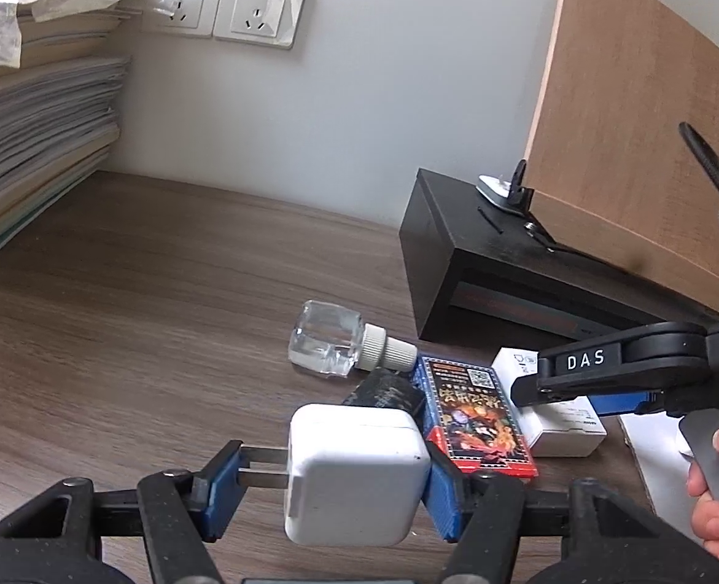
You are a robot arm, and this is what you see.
Pick the nearer of the spot at x=61, y=163 and the worktop at pixel x=120, y=296. Answer "null" if you can't see it.
Answer: The worktop at pixel x=120, y=296.
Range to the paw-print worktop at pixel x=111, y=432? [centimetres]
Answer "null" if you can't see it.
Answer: null
Say the depth of the spot at x=437, y=307. [centimetres]
Answer: 31.5 cm.
Estimate how far from the lens the white charger is. [centimetres]
Answer "null" if you can't see it.
Answer: 12.1 cm.
Please report the distance between the lens and the spot at x=110, y=274. [centimetres]
Answer: 29.6 cm.
